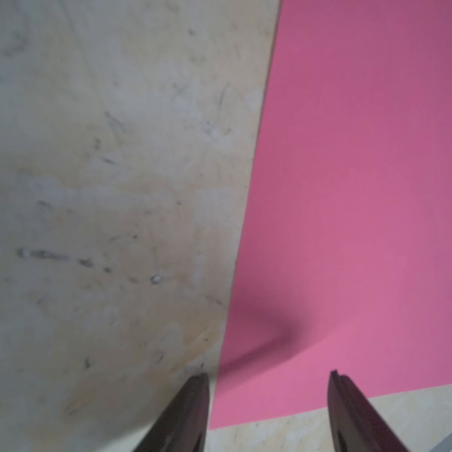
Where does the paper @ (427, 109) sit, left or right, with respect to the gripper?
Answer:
right
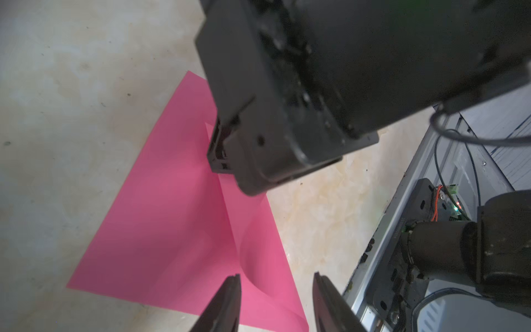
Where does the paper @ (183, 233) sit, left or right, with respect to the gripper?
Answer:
left
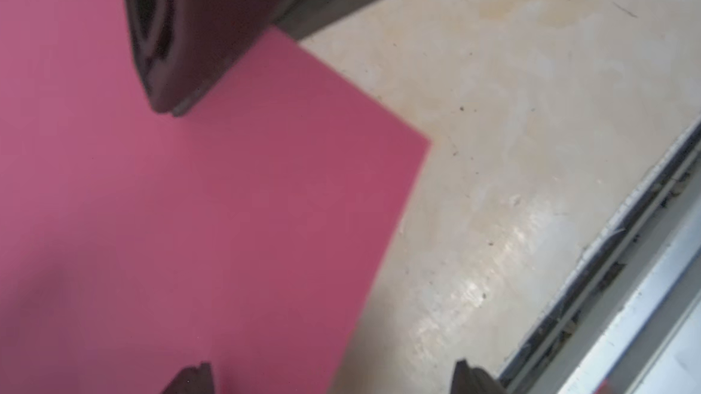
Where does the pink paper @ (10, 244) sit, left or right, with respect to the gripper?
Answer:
left
